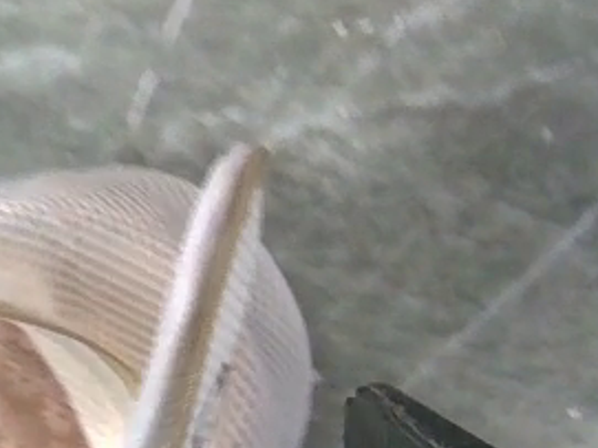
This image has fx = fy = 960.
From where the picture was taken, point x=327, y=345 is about 39.9 cm away.
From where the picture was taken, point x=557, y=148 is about 39.9 cm away.
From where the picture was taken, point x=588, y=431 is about 38.4 cm away.
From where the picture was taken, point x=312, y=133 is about 41.1 cm away.
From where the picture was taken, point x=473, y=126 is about 40.3 cm away.
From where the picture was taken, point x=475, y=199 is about 40.0 cm away.
